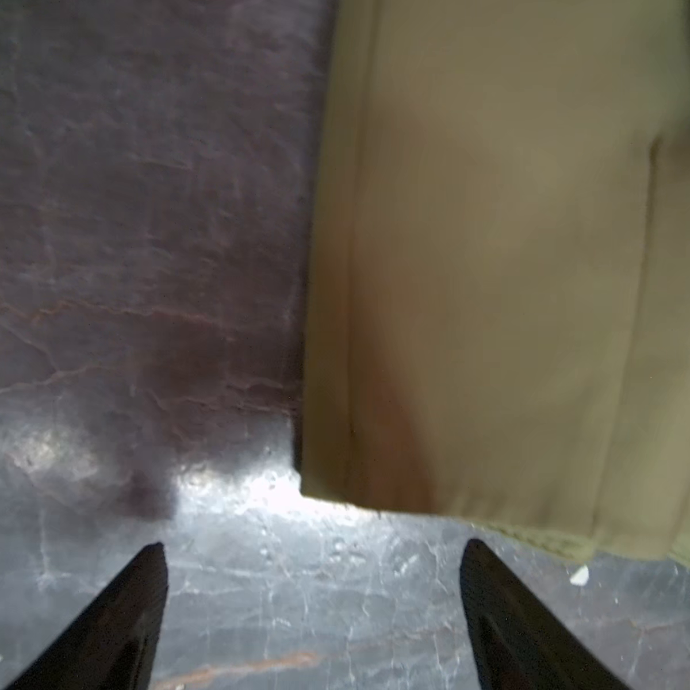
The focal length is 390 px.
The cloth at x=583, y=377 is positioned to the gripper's right.
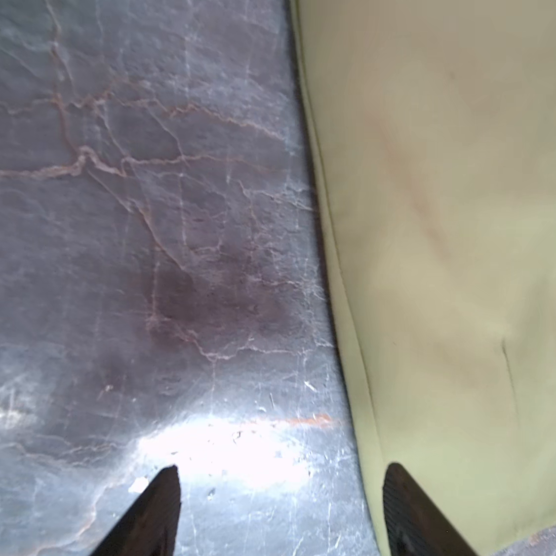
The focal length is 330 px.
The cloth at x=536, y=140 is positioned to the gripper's right.
